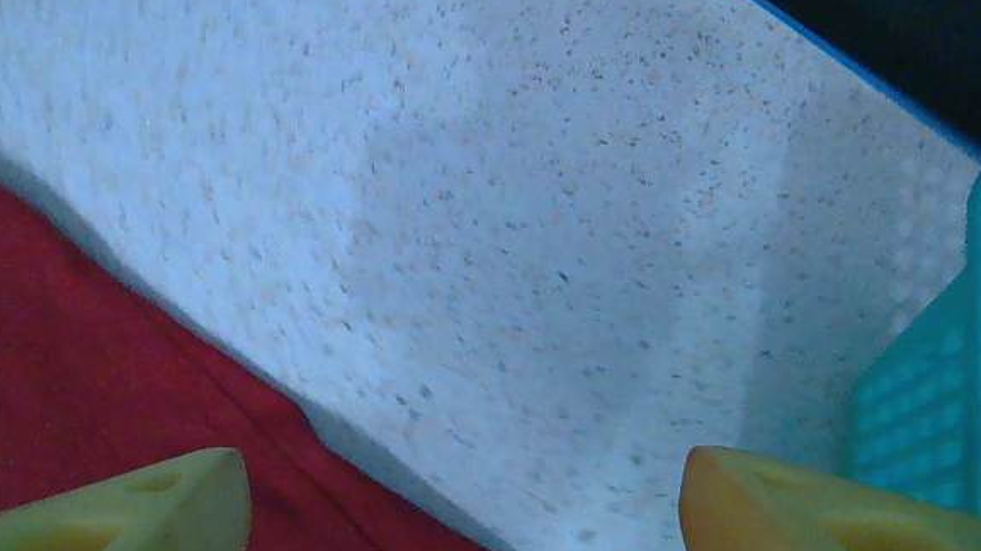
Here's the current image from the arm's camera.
The teal basket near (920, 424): still ahead of the fingertips after they advance 0.1 m in the direction they face? Answer: no
distance left right from fingers to the teal basket? Roughly is fine. Answer: 0.13 m to the right
